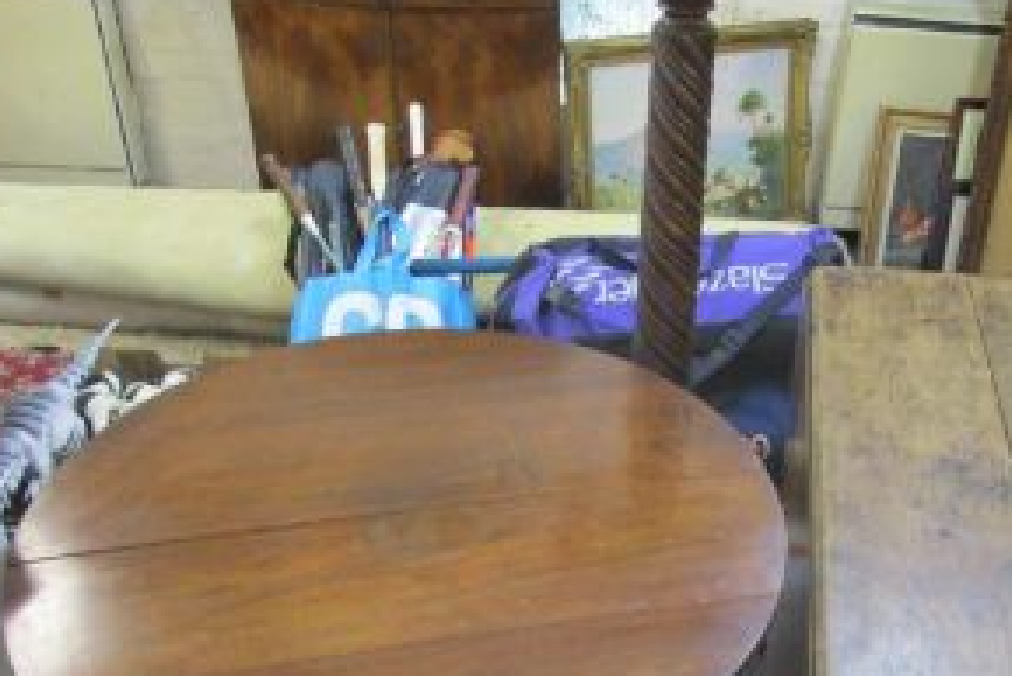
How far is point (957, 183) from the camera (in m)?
2.54
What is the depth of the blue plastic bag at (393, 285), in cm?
181.4
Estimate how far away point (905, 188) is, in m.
2.72
